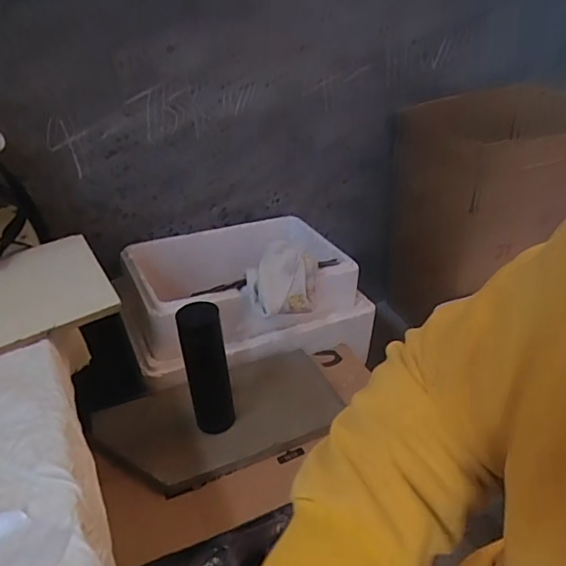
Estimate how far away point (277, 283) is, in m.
0.900
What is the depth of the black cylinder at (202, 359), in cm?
76.1
